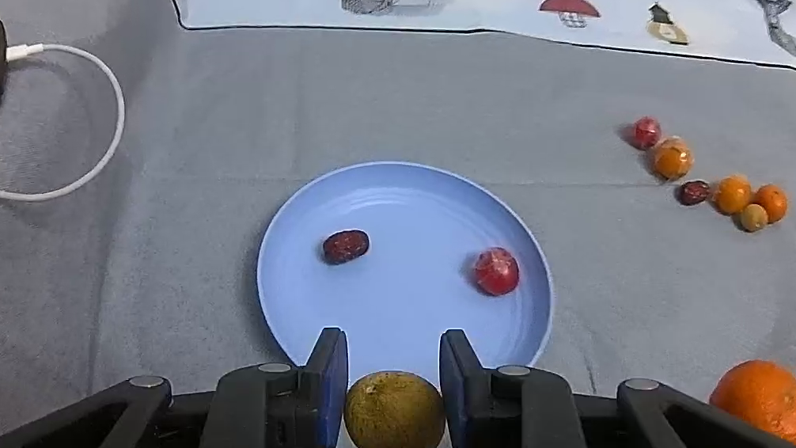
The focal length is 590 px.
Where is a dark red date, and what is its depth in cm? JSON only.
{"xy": [346, 244], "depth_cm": 39.8}
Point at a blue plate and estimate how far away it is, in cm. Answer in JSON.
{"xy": [414, 187], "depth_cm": 44.6}
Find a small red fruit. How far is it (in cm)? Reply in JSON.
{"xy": [494, 271], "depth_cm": 39.3}
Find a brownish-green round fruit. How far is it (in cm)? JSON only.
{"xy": [396, 416], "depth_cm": 12.1}
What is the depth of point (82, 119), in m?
0.317
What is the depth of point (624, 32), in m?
0.661
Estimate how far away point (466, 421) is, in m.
0.097
